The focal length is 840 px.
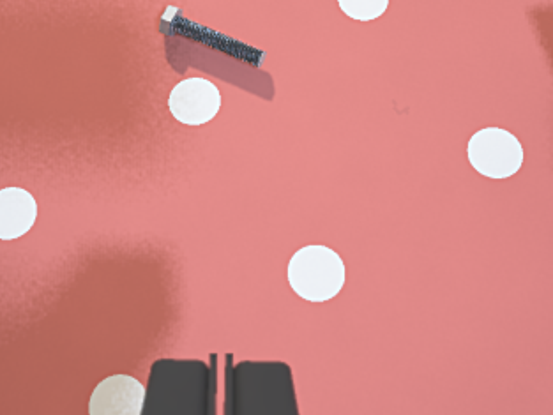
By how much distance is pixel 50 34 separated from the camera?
183 millimetres

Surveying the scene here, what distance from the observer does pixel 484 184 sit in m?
0.173

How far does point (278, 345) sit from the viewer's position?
0.534 ft

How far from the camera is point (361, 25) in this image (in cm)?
18.4

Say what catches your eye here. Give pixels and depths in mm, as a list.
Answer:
- bolt [209,36]: 178 mm

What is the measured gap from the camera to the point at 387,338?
0.535ft

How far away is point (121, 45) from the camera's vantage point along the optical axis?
0.597 ft
